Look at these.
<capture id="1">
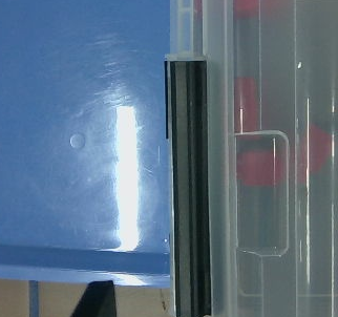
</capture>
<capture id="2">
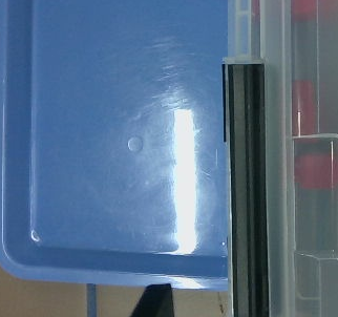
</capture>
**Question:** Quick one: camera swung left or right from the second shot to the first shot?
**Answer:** Right.

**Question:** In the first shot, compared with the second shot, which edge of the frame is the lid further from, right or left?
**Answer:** Right.

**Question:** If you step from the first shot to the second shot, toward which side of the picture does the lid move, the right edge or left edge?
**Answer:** Right edge.

